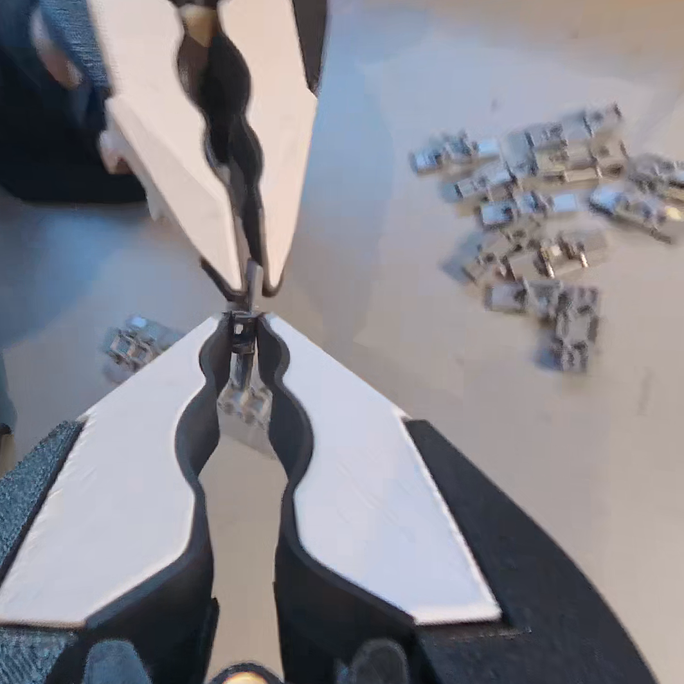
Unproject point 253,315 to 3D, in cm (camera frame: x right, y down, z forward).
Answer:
(-2.6, -0.7, 14.3)

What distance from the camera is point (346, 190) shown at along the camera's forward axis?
0.280m

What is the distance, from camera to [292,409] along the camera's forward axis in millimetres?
100

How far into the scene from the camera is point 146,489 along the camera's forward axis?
2.96 inches

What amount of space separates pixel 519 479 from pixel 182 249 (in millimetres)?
205

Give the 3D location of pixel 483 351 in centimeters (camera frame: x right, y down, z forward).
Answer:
(5.8, 0.5, 23.6)

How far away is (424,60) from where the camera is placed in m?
0.302

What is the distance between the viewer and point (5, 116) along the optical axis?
299mm

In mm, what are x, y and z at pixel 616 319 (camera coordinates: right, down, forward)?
(107, -8, 232)

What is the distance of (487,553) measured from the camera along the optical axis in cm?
7.4

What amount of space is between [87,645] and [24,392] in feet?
0.869

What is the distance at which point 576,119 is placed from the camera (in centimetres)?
26.8

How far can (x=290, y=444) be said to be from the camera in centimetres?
10.6

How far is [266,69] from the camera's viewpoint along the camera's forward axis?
0.160 m
